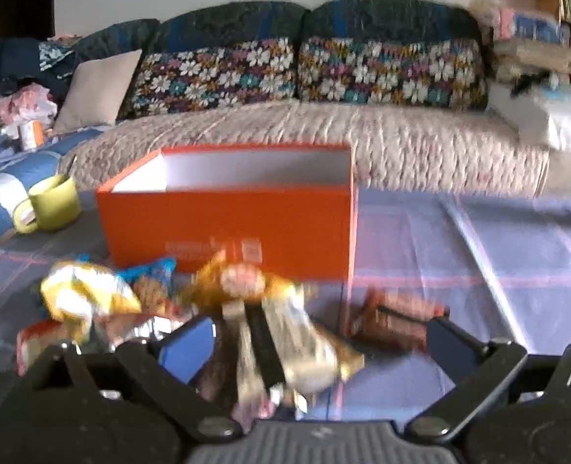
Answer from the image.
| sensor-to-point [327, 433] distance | 2.1 inches |
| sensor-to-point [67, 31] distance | 70.0 inches |
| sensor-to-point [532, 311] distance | 11.7 inches |
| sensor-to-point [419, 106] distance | 48.3 inches |
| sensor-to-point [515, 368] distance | 2.7 inches |
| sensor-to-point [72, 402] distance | 2.3 inches |
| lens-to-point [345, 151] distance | 18.4 inches |
